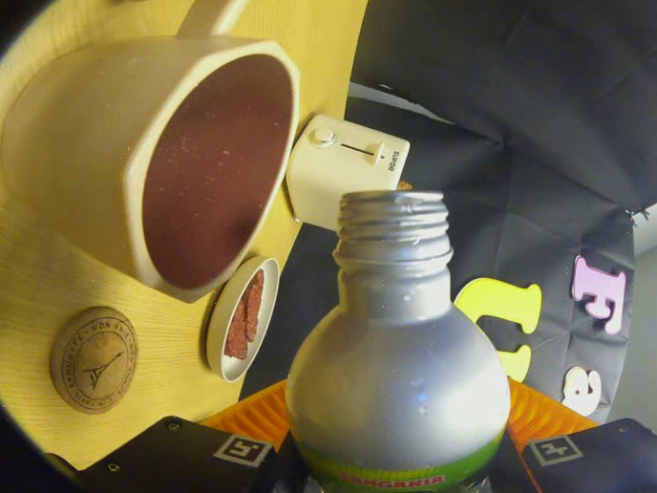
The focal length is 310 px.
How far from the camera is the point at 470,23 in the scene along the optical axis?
1.965ft

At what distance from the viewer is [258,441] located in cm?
7.4

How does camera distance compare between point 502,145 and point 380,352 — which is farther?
point 502,145

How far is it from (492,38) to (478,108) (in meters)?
0.296

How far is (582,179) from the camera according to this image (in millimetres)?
910

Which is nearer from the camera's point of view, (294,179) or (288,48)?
(288,48)

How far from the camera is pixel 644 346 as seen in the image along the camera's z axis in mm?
1190

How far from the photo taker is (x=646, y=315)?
127.4cm

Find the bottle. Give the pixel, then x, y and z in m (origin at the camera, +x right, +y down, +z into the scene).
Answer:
(398, 368), at (0.015, 0.033, 0.067)

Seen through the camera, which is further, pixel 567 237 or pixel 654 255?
pixel 654 255

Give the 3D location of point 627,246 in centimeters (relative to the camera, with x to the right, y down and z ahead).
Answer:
(121.0, -0.2, 84.7)

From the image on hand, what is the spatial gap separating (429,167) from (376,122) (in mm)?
231

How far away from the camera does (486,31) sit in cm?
60.4

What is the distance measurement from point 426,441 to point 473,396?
0.018 metres

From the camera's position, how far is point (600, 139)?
2.435 ft

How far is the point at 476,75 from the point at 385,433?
3.439 ft

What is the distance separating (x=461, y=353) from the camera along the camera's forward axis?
70 millimetres

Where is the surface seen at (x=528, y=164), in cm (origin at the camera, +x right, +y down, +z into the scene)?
(68.1, -33.5, 89.3)
